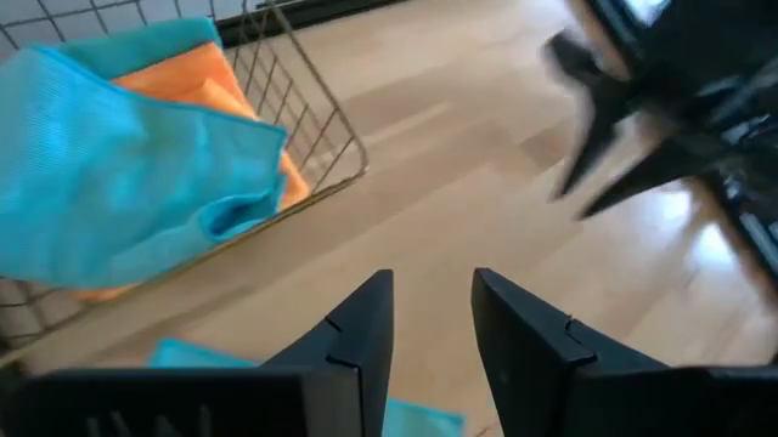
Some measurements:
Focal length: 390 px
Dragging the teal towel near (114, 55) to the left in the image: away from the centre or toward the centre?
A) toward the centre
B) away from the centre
B) away from the centre
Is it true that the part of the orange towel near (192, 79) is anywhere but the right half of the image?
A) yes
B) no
A) yes
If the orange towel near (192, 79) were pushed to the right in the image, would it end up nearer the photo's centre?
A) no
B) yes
B) yes
